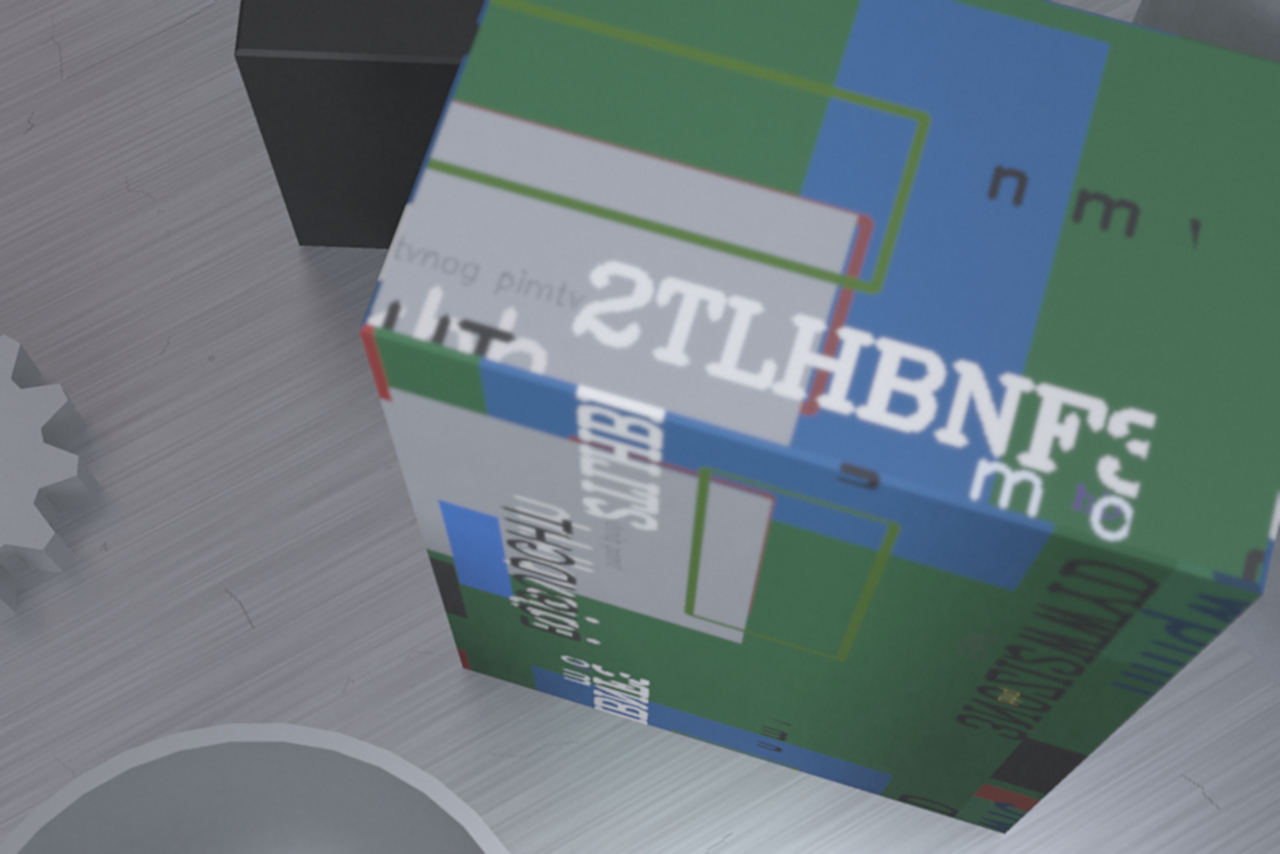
Input: Which of the box at (x=843, y=374) and pixel (x=593, y=667) is the camera farther from? Return JSON.
Output: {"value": "pixel (x=593, y=667)"}
Input: Which is further into the scene, pixel (x=384, y=337) or pixel (x=1001, y=695)? Return JSON.
Output: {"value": "pixel (x=1001, y=695)"}
Input: Depth of pixel (x=1225, y=363) from the viewer (metres)? Return JSON.
Output: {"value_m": 0.233}
Input: Check which of pixel (x=1258, y=629) and pixel (x=1056, y=217) is farther from the camera. Return JSON.
Output: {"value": "pixel (x=1258, y=629)"}
Input: Pixel (x=258, y=342) is how far from the camera (metres)? Return JSON.
Output: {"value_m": 0.409}
Input: I'm wondering how far pixel (x=1258, y=629) is from the box at (x=843, y=374). Use metres. Return JSON.
Output: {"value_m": 0.176}
Input: how far is it pixel (x=258, y=342) to pixel (x=593, y=667)
Use metres. Return JSON.
Output: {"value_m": 0.103}
